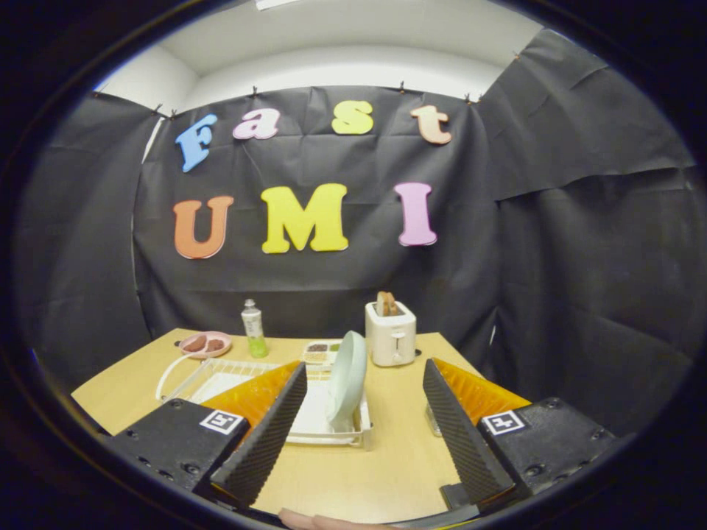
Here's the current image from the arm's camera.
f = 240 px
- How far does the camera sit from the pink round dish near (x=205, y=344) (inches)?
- about 26.5 in
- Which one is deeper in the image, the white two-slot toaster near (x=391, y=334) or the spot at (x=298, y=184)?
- the spot at (x=298, y=184)
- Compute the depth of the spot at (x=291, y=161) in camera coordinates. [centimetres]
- about 90.3 cm
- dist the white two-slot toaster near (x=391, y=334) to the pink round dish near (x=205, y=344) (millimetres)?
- about 641 mm
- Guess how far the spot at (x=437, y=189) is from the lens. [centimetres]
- about 94.8 cm
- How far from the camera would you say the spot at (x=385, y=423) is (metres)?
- about 0.370 m
